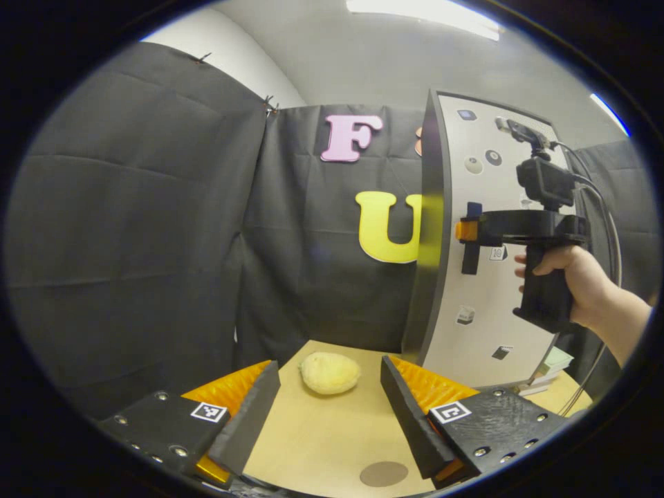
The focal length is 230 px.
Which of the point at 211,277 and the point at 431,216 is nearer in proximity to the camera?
the point at 431,216

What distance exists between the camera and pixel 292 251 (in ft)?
3.142

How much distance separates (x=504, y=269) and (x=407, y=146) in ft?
2.677

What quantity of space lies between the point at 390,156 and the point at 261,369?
1.026m

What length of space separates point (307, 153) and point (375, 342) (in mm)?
1053

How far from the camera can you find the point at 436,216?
456 mm

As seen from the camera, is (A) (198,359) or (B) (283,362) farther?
(B) (283,362)

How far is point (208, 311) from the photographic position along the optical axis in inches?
31.24

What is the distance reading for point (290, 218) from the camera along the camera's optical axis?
0.974m

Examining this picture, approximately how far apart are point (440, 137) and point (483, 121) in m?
0.146

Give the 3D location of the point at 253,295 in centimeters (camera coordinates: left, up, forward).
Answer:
(37.0, -24.8, 97.2)

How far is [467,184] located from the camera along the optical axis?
36.6 cm

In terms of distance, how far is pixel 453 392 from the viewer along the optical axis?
0.077m

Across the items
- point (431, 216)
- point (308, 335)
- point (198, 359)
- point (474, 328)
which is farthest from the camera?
point (308, 335)

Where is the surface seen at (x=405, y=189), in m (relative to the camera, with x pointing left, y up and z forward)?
(-0.315, 0.289, 0.879)

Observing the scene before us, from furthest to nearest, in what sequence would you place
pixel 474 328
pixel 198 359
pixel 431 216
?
1. pixel 198 359
2. pixel 431 216
3. pixel 474 328

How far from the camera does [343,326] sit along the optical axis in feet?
2.966

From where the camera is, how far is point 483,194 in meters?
0.356

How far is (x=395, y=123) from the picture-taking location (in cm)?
91.6

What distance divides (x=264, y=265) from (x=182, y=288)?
0.401m

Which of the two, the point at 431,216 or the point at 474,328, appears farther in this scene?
the point at 431,216

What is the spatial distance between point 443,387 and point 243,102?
4.496 feet

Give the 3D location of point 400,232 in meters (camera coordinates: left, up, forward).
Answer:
(-0.272, 0.075, 0.852)
